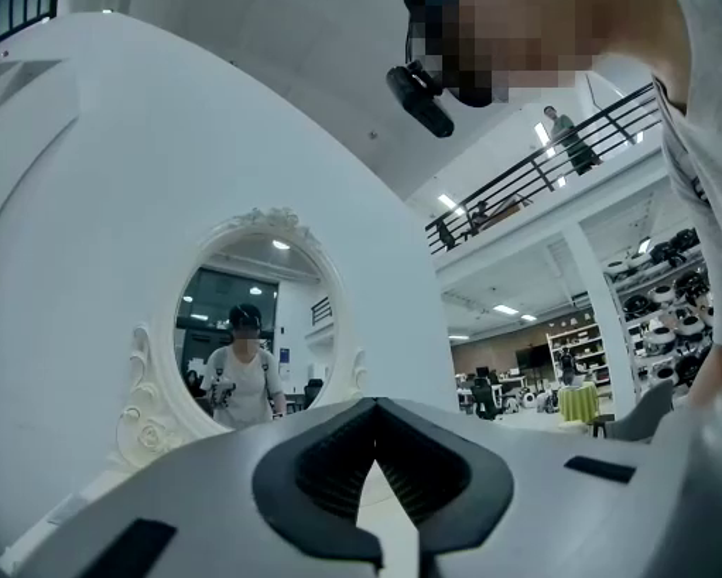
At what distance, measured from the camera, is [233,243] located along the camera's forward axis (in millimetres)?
556

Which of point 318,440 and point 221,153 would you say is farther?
point 221,153

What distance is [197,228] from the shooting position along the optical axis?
48.7cm

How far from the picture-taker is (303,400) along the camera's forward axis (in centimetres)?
52.9

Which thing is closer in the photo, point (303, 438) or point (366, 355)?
point (303, 438)

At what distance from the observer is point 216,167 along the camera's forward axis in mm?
579

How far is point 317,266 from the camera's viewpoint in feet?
2.269

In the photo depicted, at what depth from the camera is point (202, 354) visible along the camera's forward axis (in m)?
0.437

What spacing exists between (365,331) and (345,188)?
2.174ft

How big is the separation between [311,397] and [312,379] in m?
0.051

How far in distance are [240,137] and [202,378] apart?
845 millimetres

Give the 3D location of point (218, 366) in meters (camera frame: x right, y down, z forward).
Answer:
(-0.348, 0.187, 0.450)

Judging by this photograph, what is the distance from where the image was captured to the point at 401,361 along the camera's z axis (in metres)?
0.746

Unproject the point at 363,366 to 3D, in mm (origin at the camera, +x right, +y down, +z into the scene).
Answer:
(7, 244, 643)

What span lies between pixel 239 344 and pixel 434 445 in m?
0.561

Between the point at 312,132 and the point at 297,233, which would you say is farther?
the point at 312,132

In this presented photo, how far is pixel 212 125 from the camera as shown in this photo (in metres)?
0.617
